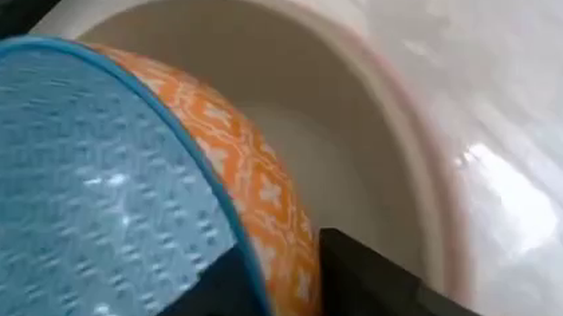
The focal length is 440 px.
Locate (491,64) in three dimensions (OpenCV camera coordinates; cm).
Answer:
(10.7, -4.7, 22.8)

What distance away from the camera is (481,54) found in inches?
9.08

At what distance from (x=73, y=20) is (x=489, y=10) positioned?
292 mm

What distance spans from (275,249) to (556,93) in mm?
198

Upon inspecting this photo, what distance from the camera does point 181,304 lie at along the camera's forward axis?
0.210ft

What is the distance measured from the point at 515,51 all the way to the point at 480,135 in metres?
0.047

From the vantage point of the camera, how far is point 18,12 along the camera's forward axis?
0.325 m

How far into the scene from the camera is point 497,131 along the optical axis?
22.0 centimetres

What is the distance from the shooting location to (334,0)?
265 millimetres

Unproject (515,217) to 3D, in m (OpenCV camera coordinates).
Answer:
(0.110, 0.028, 0.209)

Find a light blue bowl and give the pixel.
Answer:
(67,206)

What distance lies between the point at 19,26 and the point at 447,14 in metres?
0.312

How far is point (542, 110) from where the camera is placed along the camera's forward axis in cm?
21.6

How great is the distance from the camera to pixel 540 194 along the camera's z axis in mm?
208

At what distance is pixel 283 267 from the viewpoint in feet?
0.254

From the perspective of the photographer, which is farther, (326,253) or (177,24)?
(177,24)

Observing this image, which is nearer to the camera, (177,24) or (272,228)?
(272,228)

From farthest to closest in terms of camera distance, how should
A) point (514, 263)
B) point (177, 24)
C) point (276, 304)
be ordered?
point (514, 263) > point (177, 24) > point (276, 304)
